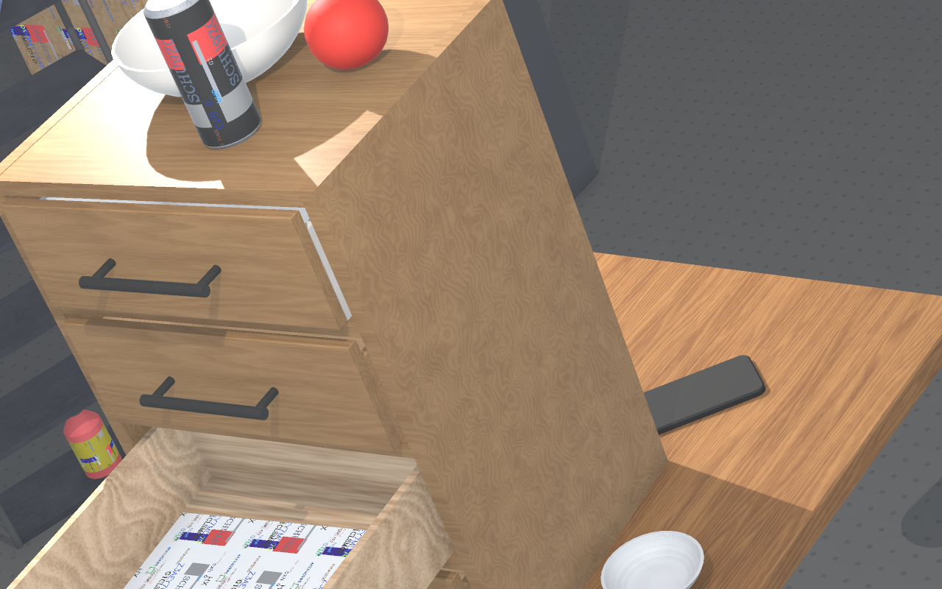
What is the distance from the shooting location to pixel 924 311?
7.425ft

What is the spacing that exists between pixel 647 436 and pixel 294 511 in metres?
0.36

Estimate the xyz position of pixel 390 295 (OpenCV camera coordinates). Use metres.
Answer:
(-0.066, 0.001, 1.817)

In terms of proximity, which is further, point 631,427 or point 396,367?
point 631,427

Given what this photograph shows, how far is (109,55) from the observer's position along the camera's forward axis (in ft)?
12.02

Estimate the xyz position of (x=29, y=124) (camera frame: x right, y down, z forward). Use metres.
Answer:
(-0.726, -0.279, 3.639)

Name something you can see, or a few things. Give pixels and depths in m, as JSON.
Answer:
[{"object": "can", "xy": [204, 71], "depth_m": 1.800}]

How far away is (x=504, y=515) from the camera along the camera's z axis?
1.97m

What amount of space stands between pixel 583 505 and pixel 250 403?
1.138 ft

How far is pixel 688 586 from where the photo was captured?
2007 millimetres

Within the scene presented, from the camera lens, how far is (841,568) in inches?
124.30

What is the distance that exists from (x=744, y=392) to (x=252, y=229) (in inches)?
26.08

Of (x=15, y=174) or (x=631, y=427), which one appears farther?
(x=631, y=427)

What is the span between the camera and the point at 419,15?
6.344ft

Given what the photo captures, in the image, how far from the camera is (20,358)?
4.44 meters

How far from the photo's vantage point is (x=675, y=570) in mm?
2057

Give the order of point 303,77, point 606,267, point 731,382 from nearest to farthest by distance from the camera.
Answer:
point 303,77
point 731,382
point 606,267

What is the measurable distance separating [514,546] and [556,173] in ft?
1.11
